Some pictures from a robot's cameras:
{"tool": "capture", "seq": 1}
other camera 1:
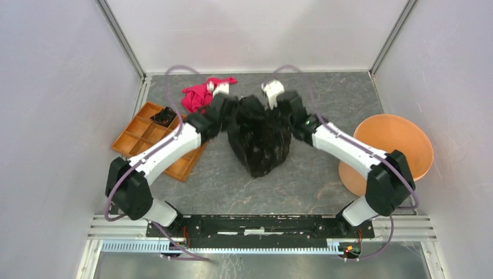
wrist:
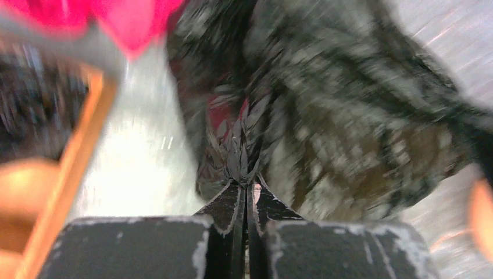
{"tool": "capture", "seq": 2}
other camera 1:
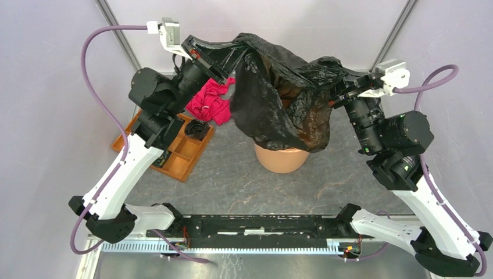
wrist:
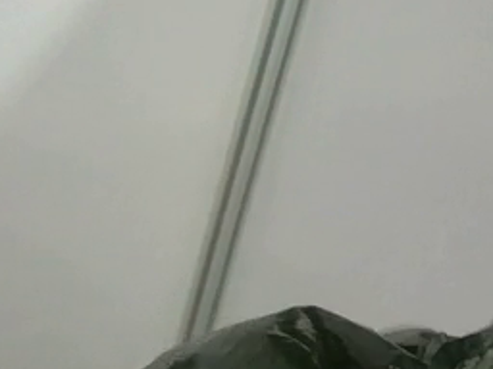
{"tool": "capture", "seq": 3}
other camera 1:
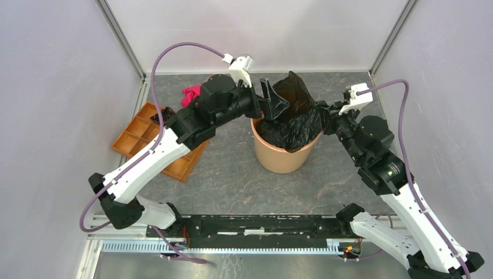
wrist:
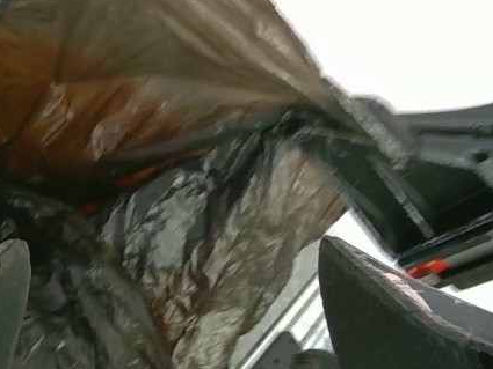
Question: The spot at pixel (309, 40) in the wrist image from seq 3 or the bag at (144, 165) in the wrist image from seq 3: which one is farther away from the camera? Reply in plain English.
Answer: From the camera's viewpoint, the farther of the spot at pixel (309, 40) in the wrist image from seq 3 and the bag at (144, 165) in the wrist image from seq 3 is the spot at pixel (309, 40) in the wrist image from seq 3.

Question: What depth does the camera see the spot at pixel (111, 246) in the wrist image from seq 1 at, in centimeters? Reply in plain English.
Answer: The spot at pixel (111, 246) in the wrist image from seq 1 appears at a camera distance of 3.1 cm.

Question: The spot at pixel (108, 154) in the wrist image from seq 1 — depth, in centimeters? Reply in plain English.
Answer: The spot at pixel (108, 154) in the wrist image from seq 1 is at a depth of 27.1 cm.

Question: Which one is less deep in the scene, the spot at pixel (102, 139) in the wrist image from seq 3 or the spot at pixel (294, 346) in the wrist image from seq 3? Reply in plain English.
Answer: Comparing the spot at pixel (102, 139) in the wrist image from seq 3 with the spot at pixel (294, 346) in the wrist image from seq 3, the nearer to the camera is the spot at pixel (102, 139) in the wrist image from seq 3.

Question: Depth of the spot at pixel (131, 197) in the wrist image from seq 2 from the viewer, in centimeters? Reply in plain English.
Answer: The picture puts the spot at pixel (131, 197) in the wrist image from seq 2 at a depth of 88.1 cm.

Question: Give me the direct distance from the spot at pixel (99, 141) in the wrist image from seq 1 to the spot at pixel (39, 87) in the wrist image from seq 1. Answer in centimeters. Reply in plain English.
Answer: distance from the spot at pixel (99, 141) in the wrist image from seq 1 to the spot at pixel (39, 87) in the wrist image from seq 1 is roughly 8.0 cm

